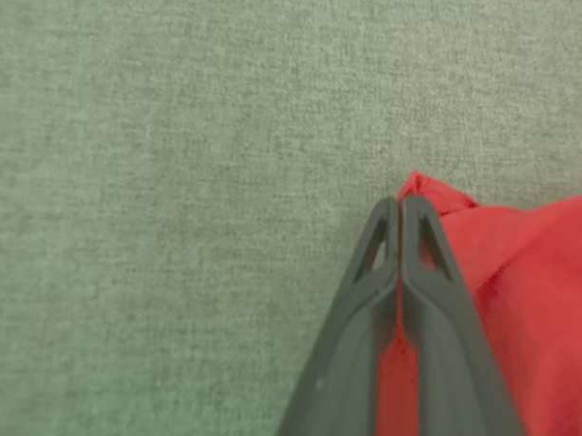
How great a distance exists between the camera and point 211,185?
0.114m

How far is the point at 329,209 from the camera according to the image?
0.369 feet

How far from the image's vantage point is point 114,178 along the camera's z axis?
0.115m

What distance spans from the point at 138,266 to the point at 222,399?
0.034 meters

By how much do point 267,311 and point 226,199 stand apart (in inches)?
1.09

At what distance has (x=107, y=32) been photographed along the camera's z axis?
0.123m

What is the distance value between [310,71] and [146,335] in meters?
0.073

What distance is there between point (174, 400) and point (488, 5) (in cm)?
13.3

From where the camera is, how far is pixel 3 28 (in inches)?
4.85

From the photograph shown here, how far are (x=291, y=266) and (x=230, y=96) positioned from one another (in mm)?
45

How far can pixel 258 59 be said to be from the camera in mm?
121

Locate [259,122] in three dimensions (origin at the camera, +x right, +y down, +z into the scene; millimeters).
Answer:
(-7, -24, 117)

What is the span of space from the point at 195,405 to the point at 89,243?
0.138ft

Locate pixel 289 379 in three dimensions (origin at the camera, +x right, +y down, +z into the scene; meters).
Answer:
(0.000, 0.036, 0.106)

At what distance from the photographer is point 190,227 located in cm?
11.2

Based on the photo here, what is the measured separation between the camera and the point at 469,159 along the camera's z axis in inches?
4.51

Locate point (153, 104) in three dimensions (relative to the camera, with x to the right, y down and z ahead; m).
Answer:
(-0.032, -0.027, 0.118)

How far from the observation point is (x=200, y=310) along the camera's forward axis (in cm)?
10.9
